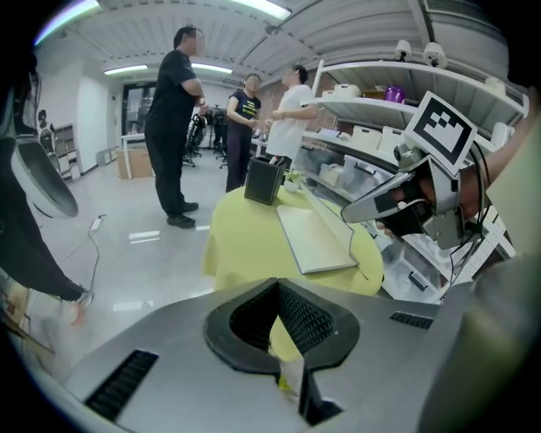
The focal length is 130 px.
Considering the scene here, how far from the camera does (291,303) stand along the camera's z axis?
82 mm

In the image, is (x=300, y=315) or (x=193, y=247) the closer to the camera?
(x=300, y=315)

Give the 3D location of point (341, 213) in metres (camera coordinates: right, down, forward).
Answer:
(0.099, -0.004, 0.179)

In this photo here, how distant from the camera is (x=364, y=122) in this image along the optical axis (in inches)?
46.82

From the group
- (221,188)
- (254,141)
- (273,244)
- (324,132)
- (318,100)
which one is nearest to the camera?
(273,244)

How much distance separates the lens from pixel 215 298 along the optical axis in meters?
0.068

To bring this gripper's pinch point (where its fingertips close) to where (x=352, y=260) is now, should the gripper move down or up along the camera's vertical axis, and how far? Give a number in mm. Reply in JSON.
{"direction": "down", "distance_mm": 45}

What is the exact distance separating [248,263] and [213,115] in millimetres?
5359

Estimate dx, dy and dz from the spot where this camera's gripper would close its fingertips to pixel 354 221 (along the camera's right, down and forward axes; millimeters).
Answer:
(101, -46, 49)

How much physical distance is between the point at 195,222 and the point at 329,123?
90.97 inches

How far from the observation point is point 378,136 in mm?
745

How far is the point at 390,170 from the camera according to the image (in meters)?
1.073

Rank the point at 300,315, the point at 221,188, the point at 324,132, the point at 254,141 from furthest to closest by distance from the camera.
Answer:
1. the point at 254,141
2. the point at 221,188
3. the point at 324,132
4. the point at 300,315

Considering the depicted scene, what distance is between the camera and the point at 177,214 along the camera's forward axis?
104.6cm

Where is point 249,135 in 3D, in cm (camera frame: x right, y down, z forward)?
(-33.0, -106.5, 151.5)

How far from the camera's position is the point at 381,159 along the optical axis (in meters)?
0.768

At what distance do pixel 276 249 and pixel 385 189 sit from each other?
19.7 centimetres

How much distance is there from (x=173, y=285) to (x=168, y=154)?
932mm

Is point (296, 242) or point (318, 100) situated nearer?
point (296, 242)

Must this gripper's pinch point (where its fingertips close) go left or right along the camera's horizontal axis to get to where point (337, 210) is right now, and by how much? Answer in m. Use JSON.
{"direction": "right", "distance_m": 0.249}

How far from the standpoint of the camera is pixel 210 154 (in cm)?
381.6

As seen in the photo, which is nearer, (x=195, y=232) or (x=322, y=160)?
(x=195, y=232)

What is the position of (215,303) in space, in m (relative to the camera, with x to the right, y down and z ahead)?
(-0.035, 0.051, 0.062)

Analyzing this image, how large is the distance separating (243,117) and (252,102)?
31.8cm

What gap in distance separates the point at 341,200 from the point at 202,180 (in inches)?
84.75

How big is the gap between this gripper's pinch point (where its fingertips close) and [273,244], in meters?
0.139

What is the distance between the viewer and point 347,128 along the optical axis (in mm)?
1438
